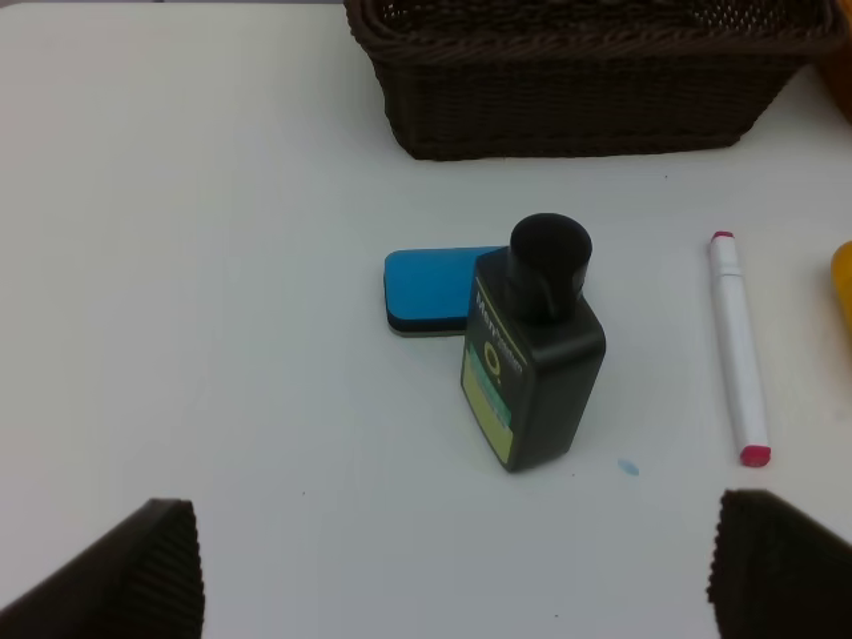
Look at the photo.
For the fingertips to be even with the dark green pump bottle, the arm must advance 19 centimeters.
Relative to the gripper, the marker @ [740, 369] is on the right.
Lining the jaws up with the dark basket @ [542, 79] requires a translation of 6 centimeters to the right and 2 centimeters up.
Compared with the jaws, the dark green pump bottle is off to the right.
